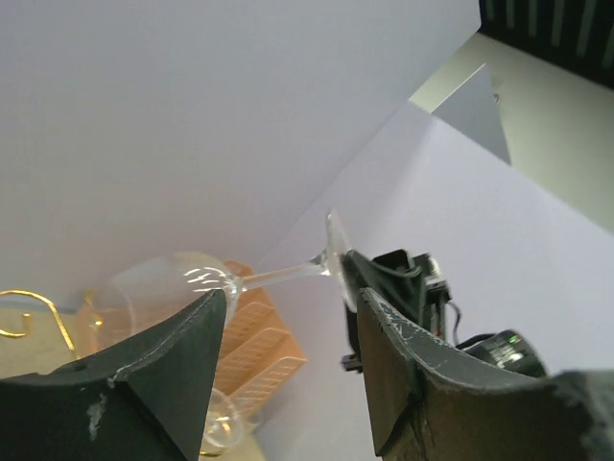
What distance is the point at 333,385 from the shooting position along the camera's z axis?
917mm

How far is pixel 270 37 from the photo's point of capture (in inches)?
28.19

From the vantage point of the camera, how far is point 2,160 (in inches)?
23.27

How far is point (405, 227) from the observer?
0.958m

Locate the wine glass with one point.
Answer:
[168, 288]

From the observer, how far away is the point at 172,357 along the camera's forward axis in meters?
0.087

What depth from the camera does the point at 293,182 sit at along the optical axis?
1.014 meters

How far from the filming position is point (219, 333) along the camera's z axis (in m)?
0.135

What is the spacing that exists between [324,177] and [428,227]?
1.064ft

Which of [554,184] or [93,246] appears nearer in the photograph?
[93,246]

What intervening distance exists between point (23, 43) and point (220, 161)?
388mm

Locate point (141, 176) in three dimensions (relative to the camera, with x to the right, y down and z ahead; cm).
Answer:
(-34.2, -11.5, 74.5)

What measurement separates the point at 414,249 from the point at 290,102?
46.3cm

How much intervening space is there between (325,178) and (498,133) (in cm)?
76.0

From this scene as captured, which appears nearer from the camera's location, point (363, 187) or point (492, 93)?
point (363, 187)

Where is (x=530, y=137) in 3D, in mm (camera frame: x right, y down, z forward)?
(1229, -540, 2082)

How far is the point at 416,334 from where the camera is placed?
0.098 m

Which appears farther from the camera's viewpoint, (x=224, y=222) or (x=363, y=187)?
(x=363, y=187)
